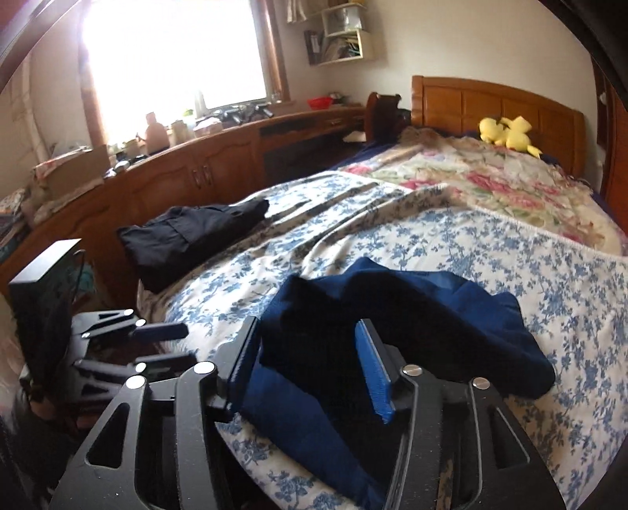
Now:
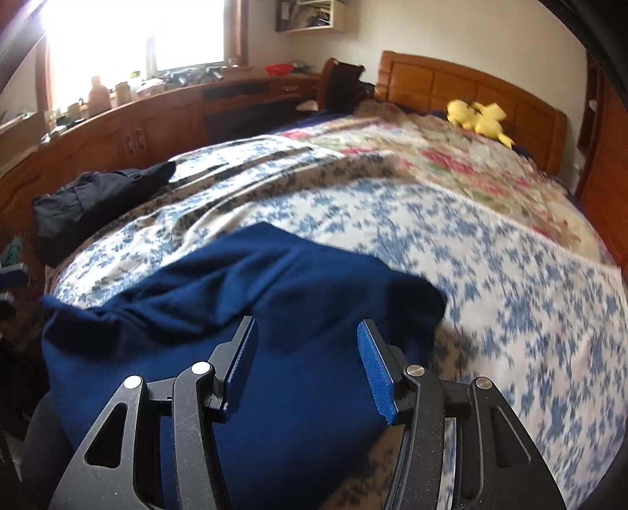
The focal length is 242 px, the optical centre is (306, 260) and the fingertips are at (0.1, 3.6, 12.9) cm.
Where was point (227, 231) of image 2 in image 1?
[341, 259]
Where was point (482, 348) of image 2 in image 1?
[530, 327]
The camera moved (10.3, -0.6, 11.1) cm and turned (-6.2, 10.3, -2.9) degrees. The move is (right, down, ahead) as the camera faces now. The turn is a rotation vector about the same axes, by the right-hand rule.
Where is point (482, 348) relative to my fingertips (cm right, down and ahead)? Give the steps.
Same point in image 1: (530, 327)
Lens distortion: too large to triangulate
Depth ≈ 21.1 cm
Right of the camera ≈ 20.2 cm
Down from the camera ≈ 10.2 cm
From the fingertips = (right, down, depth) - fingertips = (20.2, 10.2, 21.1) - (0.1, 3.6, 12.9) = (20.1, 6.6, 8.2) cm
Is that point where the fingertips would close? no
